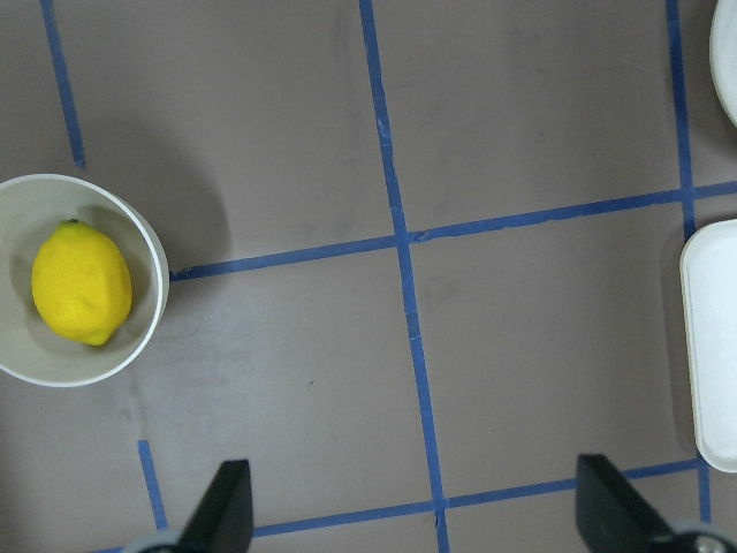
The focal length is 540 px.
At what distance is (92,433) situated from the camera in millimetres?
465

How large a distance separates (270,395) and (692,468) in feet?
1.25

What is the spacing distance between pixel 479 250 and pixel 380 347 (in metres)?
0.12

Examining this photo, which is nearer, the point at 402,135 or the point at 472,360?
the point at 402,135

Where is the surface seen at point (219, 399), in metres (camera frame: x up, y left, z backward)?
(-0.106, 0.130, -0.461)

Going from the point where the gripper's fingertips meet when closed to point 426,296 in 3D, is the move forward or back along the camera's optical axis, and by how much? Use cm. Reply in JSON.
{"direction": "forward", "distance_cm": 28.9}

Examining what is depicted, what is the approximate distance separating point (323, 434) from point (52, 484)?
0.24 metres

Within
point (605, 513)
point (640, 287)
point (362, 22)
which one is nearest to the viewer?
point (605, 513)

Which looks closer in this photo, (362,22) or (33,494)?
(362,22)

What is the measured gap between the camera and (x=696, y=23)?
418mm

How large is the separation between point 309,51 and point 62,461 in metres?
0.41

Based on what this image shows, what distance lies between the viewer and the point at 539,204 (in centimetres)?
43.8

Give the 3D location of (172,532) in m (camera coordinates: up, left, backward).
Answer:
(-0.229, 0.178, -0.478)

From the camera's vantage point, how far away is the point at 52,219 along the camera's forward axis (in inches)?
16.68

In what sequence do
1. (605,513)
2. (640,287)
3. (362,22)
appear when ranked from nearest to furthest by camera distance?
(605,513)
(362,22)
(640,287)

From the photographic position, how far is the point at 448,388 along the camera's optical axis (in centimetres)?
46.2

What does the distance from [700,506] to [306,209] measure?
1.450ft

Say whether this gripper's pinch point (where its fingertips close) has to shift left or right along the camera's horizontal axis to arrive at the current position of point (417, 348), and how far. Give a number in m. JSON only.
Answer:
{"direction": "right", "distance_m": 0.028}

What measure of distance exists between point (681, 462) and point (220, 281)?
0.43 meters

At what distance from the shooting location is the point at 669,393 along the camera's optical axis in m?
0.47

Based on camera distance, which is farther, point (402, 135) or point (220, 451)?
point (220, 451)

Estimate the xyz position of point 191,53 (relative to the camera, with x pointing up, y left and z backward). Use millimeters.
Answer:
(174, 140, -417)

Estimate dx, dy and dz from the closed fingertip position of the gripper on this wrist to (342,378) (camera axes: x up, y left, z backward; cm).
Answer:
(-3.0, 3.6, -29.9)

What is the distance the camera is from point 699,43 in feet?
1.38

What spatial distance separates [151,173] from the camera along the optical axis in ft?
1.42

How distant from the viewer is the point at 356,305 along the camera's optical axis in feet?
1.48

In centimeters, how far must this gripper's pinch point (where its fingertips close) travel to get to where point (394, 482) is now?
33.8
